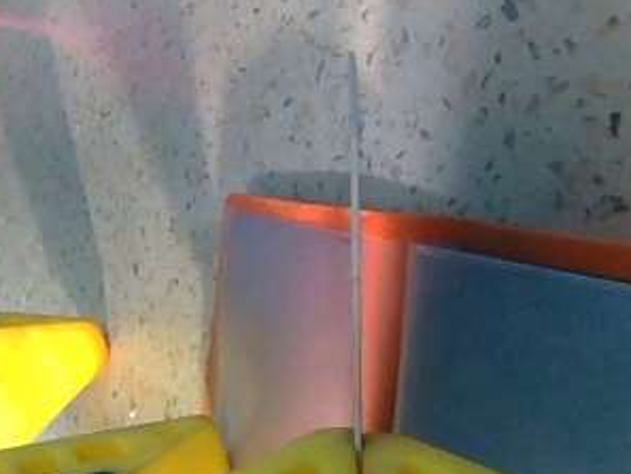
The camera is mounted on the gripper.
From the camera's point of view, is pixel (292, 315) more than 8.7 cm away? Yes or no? Yes.
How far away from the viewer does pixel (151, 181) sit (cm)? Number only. 25
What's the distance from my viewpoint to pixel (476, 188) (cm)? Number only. 14
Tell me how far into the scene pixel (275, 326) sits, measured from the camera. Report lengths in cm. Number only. 19
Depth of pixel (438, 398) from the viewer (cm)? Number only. 14
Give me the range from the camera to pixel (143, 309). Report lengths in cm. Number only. 25
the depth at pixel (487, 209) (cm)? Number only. 14
